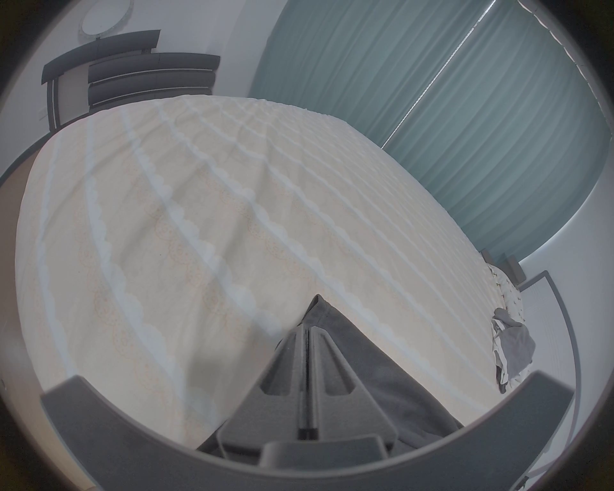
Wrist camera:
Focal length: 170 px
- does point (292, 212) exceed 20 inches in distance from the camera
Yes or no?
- No
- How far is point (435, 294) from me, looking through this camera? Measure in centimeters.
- 25.9 centimeters
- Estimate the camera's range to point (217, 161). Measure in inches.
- 7.8 inches
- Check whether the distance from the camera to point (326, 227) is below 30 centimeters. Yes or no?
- Yes
